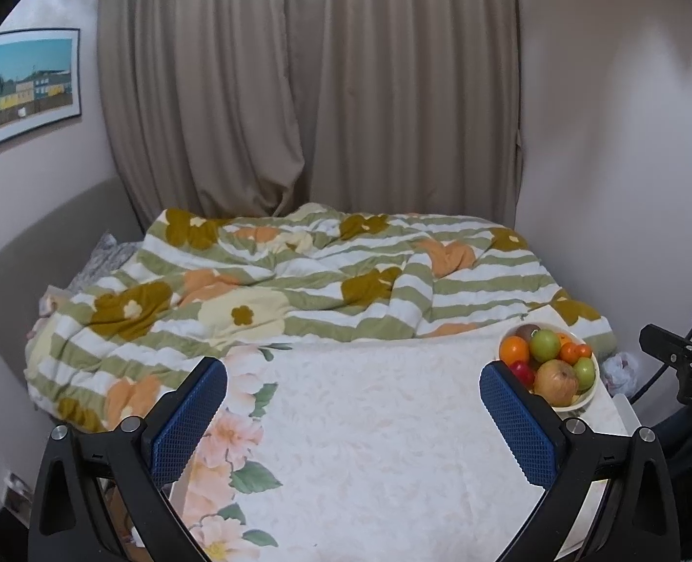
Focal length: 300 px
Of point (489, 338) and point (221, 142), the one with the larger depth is point (221, 142).
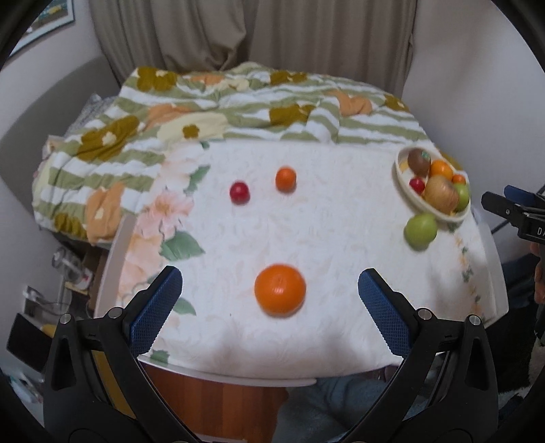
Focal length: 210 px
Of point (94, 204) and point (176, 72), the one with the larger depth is point (176, 72).
